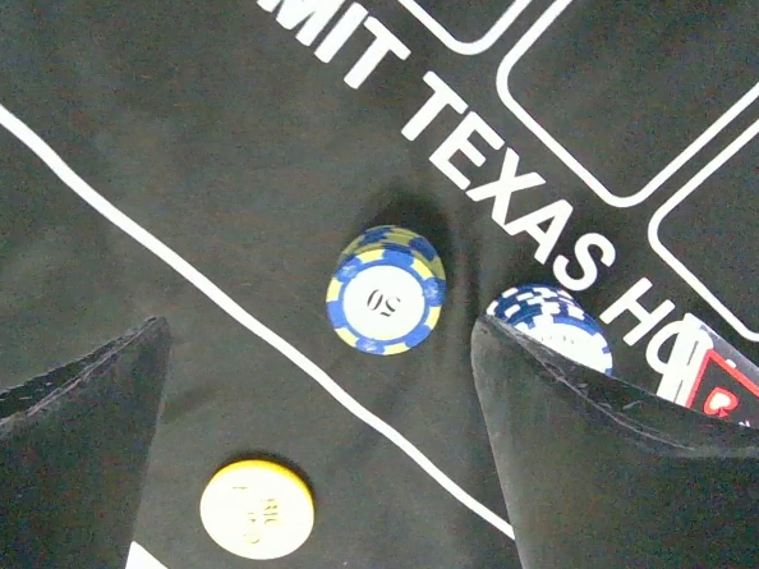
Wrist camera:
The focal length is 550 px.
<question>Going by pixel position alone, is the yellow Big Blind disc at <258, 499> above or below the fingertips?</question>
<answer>below</answer>
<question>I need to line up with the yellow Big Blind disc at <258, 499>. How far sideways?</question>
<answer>left by 0.027 m</answer>
